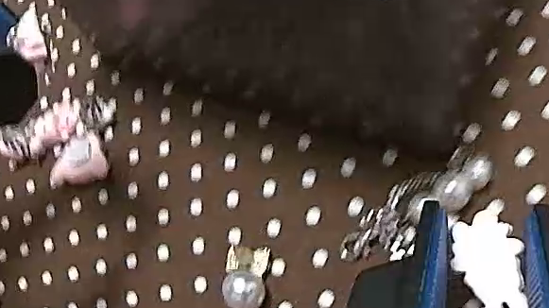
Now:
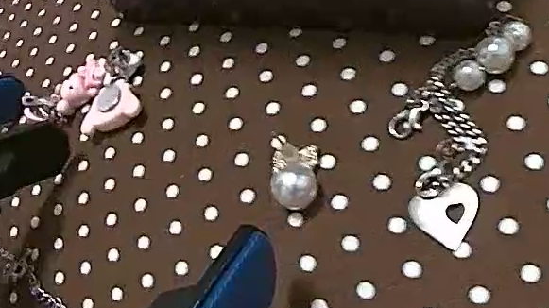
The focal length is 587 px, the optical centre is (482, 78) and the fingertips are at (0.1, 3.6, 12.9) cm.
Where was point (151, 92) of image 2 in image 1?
[120, 151]
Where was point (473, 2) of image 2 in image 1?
[438, 131]
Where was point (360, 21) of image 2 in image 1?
[328, 120]
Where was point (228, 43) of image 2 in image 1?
[198, 116]
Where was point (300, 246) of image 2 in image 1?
out of view
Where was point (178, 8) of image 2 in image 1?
[154, 68]
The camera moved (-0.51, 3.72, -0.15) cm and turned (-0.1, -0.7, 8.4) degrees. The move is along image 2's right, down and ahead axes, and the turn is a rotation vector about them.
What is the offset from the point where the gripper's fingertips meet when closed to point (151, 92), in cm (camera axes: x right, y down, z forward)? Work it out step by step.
Same point in image 1: (120, 151)
Lens distortion: too large to triangulate
Depth by eye: about 17.2 cm
Right of the camera: about -11.0 cm
Down from the camera: about 0.5 cm
Offset = (right, down, depth) - fingertips = (-11.0, 0.5, 17.2) - (0.1, 3.6, 12.9) = (-11.1, -3.1, 4.3) cm
Between the fingers? no
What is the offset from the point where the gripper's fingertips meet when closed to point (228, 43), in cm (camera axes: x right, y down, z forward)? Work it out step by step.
Same point in image 1: (198, 116)
Lens distortion: too large to triangulate
Depth by eye: about 17.9 cm
Right of the camera: about -8.3 cm
Down from the camera: about -1.1 cm
Offset = (right, down, depth) - fingertips = (-8.3, -1.1, 17.9) - (0.1, 3.6, 12.9) = (-8.4, -4.7, 5.0) cm
Between the fingers? no
